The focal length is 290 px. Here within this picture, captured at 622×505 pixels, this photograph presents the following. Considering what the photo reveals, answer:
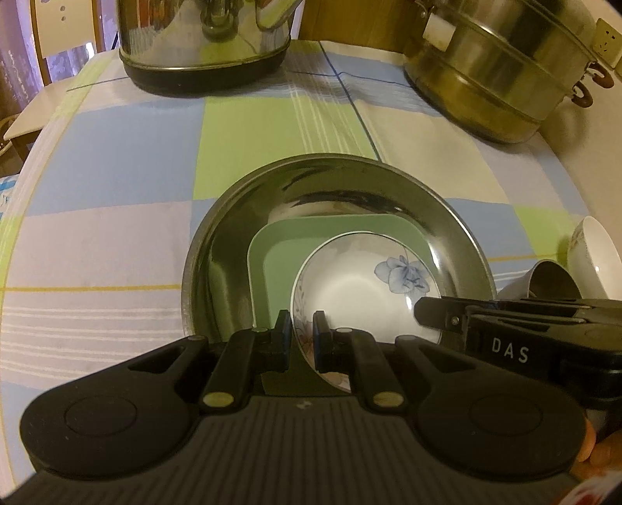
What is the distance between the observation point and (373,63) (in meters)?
0.390

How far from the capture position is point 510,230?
0.261 m

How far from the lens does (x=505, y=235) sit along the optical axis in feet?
0.839

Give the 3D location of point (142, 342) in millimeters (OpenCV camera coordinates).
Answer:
(-101, 59, 155)

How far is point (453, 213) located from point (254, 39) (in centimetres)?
25.9

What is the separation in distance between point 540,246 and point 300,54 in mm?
418

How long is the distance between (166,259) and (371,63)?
41.7 centimetres

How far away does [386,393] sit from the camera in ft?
0.202

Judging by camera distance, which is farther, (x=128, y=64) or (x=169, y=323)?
(x=128, y=64)

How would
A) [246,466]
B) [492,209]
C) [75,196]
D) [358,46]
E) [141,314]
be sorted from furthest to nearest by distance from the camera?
1. [358,46]
2. [492,209]
3. [75,196]
4. [141,314]
5. [246,466]

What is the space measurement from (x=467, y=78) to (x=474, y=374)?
359 millimetres

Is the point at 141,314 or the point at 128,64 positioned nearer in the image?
the point at 141,314

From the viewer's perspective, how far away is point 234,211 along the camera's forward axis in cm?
18.0

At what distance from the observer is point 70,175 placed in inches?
7.90

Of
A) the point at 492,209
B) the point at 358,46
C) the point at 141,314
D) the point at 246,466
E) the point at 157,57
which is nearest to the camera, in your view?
the point at 246,466

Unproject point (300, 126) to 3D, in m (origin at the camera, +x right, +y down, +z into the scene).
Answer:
(-0.004, -0.123, 0.277)

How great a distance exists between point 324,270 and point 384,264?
0.139ft

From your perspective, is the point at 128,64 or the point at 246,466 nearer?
the point at 246,466

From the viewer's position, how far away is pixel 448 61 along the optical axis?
10.88 inches

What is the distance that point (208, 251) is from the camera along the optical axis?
0.162m

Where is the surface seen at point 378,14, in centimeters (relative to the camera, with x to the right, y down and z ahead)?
(12.7, -40.1, 36.7)

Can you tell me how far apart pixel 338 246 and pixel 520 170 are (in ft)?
1.136

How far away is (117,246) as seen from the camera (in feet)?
0.595
